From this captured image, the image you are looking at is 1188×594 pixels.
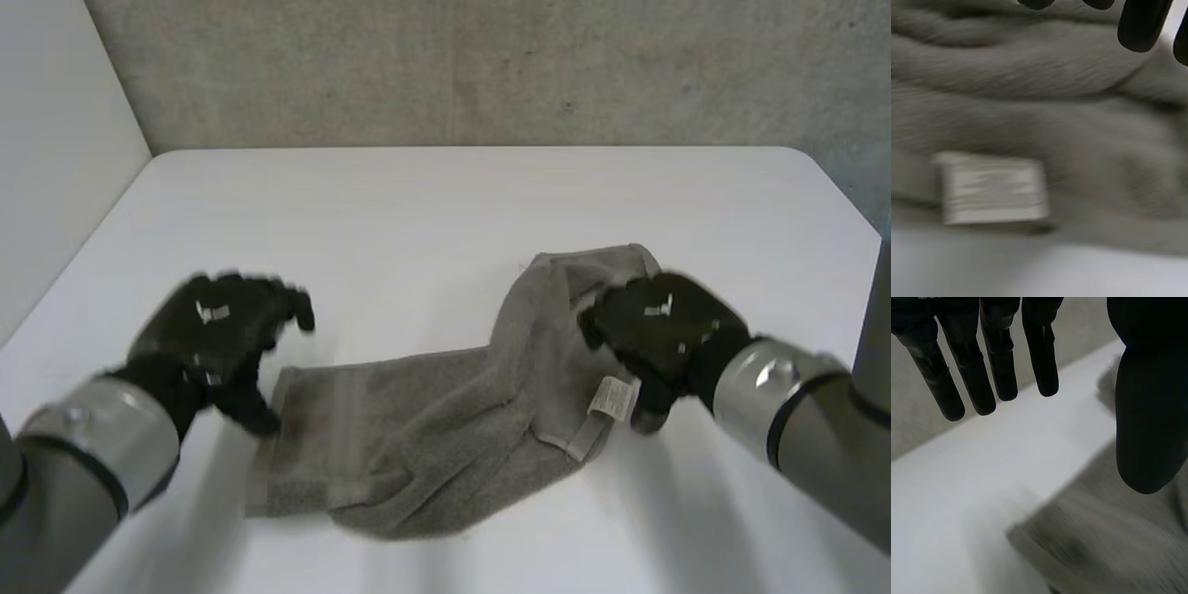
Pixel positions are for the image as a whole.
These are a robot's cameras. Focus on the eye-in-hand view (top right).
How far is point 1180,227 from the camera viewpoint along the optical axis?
30.9cm

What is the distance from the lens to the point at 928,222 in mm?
227

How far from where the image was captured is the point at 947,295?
0.212 m

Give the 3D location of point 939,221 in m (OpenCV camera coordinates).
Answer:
(-0.051, 0.037, 0.230)

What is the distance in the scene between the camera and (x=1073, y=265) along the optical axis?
0.248 metres

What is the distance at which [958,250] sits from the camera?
0.226 m

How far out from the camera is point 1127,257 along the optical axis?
26.9 centimetres

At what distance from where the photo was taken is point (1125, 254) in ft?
0.885

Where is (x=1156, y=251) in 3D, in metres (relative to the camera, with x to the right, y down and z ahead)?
(0.073, 0.064, 0.284)

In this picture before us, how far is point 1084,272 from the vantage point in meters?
0.249

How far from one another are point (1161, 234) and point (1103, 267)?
58mm

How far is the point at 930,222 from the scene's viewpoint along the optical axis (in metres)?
0.228

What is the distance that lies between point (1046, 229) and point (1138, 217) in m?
0.074

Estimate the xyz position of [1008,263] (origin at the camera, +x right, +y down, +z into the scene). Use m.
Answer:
(-0.016, 0.058, 0.233)
